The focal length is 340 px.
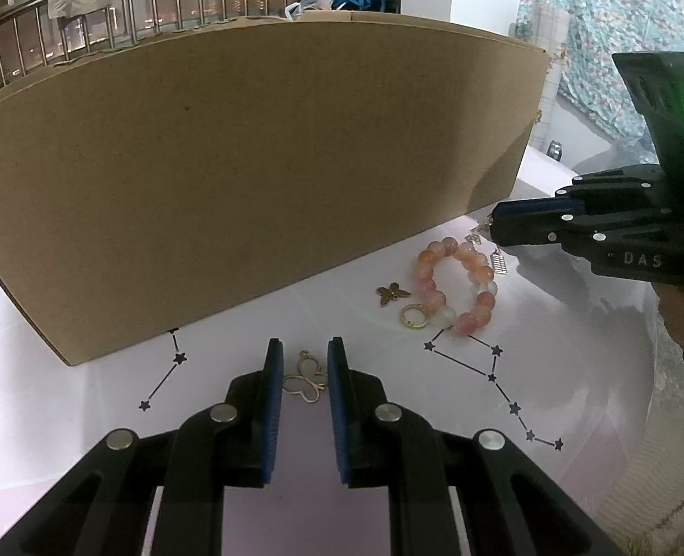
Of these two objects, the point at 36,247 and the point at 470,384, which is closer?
the point at 36,247

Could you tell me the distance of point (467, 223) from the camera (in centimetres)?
20.0

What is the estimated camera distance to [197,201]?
100 millimetres

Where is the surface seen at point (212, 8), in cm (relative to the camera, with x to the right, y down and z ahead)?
(-77.5, -172.5, 153.0)

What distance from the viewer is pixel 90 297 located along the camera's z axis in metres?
0.098

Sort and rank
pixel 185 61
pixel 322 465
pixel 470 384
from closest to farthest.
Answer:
pixel 185 61, pixel 322 465, pixel 470 384

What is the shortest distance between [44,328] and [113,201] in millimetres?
64

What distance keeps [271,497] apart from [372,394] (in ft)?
0.163

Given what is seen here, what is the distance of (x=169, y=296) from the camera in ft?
0.392

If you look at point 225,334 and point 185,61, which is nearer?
point 185,61

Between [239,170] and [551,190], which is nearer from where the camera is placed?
[239,170]

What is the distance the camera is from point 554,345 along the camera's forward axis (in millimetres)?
139

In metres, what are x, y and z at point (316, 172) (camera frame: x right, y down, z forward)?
(-0.009, -0.039, 0.120)

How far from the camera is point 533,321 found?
149 millimetres

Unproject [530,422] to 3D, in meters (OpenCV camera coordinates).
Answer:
(0.078, 0.058, 0.113)

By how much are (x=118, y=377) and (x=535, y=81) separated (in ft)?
0.882

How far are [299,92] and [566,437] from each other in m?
0.165

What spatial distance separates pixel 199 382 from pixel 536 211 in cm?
18.9

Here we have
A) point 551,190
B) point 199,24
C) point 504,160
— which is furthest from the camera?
point 199,24

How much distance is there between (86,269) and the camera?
9.0 cm

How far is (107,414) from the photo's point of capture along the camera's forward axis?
101 mm

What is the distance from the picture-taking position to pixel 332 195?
0.132 m

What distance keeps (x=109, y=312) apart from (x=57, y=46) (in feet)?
7.503
